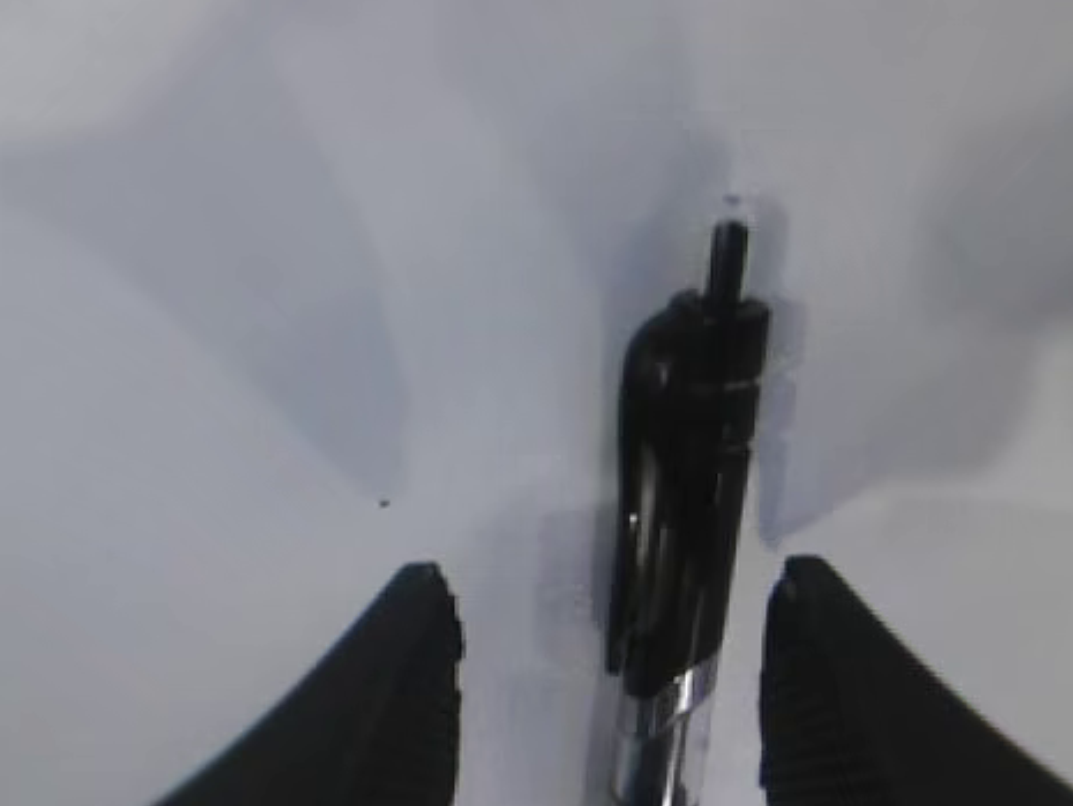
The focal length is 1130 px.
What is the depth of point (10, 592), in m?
0.134
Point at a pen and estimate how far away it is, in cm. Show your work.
Pixel: (695, 359)
Endpoints: (615, 580), (727, 596)
Span in the image = √((727 − 615)² + (596 − 580)²) = 113 px
Real span ≈ 1.3 cm
Depth = focal length × real span / span in the image = 1130 × 1.3 / 113 = 13.0 cm
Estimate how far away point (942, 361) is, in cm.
13.5
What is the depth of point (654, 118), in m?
0.123
